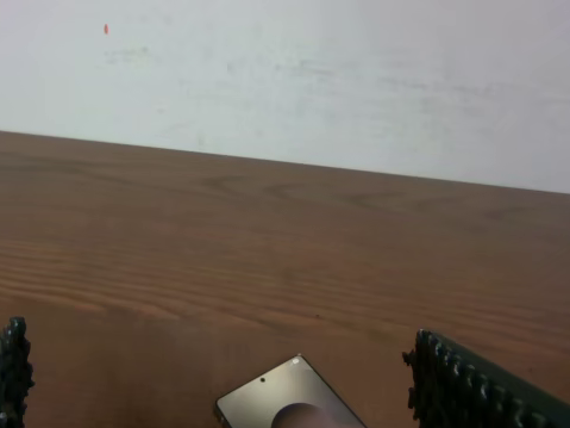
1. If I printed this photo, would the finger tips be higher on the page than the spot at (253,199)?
no
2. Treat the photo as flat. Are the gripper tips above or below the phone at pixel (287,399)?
above
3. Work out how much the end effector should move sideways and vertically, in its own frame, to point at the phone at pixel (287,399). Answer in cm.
4 centimetres to the right; 15 centimetres down
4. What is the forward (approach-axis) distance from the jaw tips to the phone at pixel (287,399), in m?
0.10 metres
